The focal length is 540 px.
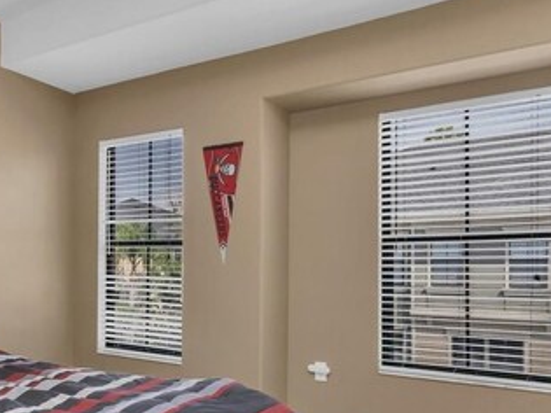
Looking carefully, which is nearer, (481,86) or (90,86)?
(481,86)

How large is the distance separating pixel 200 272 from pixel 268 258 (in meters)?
0.52

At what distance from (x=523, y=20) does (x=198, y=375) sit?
9.40 feet

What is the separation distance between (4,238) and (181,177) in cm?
138

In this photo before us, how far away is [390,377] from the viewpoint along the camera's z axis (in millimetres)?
3666

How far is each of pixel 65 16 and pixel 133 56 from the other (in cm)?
51

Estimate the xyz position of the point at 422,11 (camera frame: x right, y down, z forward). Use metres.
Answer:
(0.78, -1.08, 3.43)

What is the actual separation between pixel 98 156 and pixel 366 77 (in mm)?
2151

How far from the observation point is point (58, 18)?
3568mm

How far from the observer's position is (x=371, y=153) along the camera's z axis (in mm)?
3891

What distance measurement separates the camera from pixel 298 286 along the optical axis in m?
3.99

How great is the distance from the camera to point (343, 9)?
3.36 meters

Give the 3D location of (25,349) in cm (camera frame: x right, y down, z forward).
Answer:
(-188, 107, 376)

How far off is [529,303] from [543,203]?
0.57m

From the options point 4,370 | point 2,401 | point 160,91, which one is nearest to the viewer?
point 2,401

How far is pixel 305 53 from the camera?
12.2 ft

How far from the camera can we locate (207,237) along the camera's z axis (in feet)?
12.8

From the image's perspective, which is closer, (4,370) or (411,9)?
(4,370)

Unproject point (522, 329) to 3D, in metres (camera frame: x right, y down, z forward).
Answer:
(1.40, 0.74, 3.43)

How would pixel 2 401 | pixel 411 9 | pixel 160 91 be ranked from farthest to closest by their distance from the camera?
pixel 160 91
pixel 411 9
pixel 2 401

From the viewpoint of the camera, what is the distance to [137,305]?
417 cm

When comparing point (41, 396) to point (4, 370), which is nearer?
point (41, 396)

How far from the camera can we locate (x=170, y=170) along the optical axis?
4135 mm
